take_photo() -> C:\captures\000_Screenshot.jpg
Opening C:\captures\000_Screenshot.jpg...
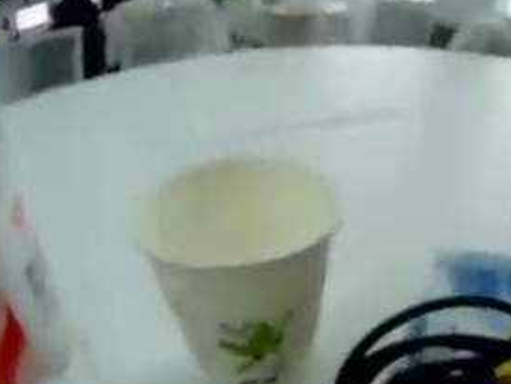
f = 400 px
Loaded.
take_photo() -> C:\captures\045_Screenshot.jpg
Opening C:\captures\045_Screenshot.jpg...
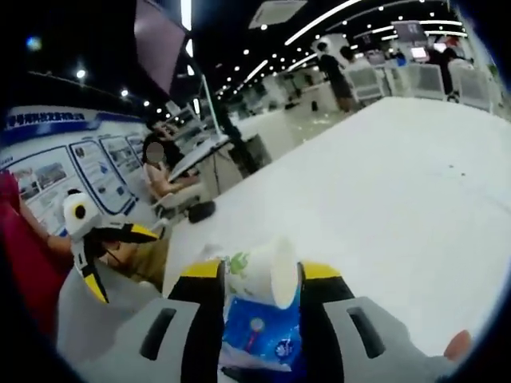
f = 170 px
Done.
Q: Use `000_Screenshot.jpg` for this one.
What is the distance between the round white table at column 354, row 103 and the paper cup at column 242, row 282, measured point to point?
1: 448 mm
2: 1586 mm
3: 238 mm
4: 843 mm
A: 1
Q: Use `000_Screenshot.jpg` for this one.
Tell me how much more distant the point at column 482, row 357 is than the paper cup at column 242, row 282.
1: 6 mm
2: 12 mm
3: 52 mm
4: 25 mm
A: 4
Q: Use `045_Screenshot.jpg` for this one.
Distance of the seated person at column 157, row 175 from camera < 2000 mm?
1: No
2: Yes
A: 2
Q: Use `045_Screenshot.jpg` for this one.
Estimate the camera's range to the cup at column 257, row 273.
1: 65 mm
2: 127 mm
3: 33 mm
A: 2
